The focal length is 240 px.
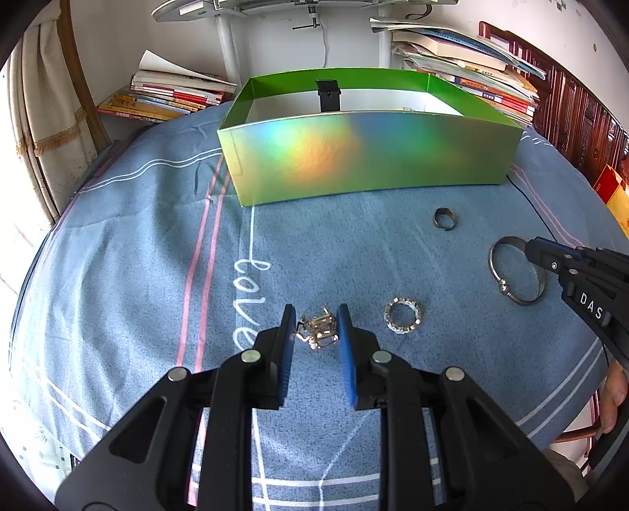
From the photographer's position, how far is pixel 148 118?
37.5 centimetres

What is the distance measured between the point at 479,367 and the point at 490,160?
188 millimetres

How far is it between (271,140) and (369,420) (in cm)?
18.0

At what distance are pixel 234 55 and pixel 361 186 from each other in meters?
0.47

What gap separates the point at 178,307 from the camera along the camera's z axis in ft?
0.47

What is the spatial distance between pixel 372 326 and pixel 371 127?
0.433 feet

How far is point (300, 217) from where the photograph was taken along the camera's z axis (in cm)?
18.9

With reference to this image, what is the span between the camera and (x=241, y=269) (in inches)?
6.36

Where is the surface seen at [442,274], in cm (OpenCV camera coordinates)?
(8.7, 1.7, 14.8)

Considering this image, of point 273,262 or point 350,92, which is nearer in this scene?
point 273,262

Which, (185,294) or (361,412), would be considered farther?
(185,294)

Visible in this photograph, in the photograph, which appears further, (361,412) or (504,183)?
(504,183)

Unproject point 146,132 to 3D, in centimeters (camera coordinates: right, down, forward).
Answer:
(-36.7, -25.7, 39.0)

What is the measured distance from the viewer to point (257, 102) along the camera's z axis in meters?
0.29

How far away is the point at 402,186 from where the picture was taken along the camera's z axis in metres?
0.20

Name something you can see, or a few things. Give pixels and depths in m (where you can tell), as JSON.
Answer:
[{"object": "green box", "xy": [354, 157], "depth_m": 0.171}, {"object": "blue bedsheet", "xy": [157, 256], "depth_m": 0.173}, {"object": "beaded ring", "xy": [405, 331]}]

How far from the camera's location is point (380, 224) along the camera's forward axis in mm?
179

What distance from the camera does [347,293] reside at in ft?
0.48
